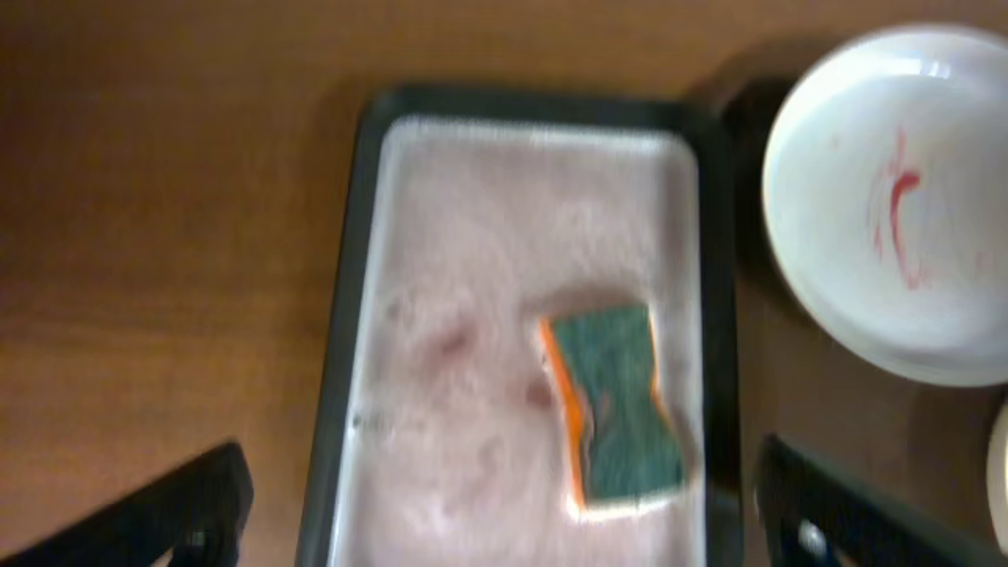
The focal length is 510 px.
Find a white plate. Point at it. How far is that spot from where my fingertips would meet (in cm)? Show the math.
Where the fingertips would meet: pixel (501, 466), depth ≈ 9.5 cm
White plate: pixel (887, 163), depth ≈ 28.6 cm
Forward = object depth - fingertip depth = 28.6 - 9.5 = 19.1 cm
Right of the fingertips ≈ 21.6 cm
Down from the fingertips ≈ -10.3 cm
Total distance = sqrt(forward^2 + right^2 + down^2) = sqrt(19.1^2 + 21.6^2 + (-10.3)^2) = 30.6 cm
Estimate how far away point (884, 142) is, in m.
0.29
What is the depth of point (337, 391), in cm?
24.5
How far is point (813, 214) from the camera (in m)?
0.28
